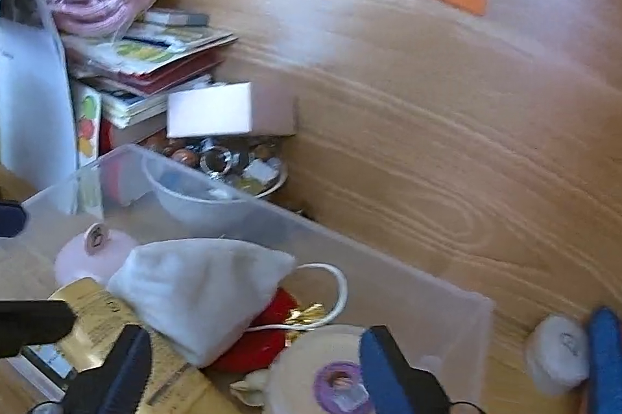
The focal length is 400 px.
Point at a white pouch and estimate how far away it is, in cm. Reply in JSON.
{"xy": [200, 291], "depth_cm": 18.5}
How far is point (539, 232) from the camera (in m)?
0.246
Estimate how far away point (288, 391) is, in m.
0.155
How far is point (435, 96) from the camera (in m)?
0.247
